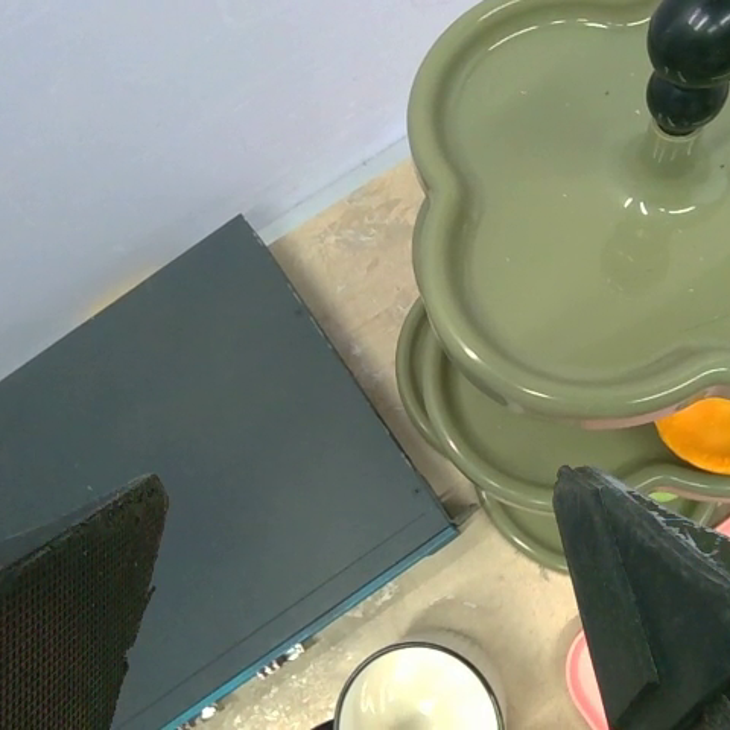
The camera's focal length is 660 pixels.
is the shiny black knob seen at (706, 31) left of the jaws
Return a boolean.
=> False
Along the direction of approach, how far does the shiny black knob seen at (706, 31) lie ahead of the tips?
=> The shiny black knob seen at (706, 31): 3.9in.
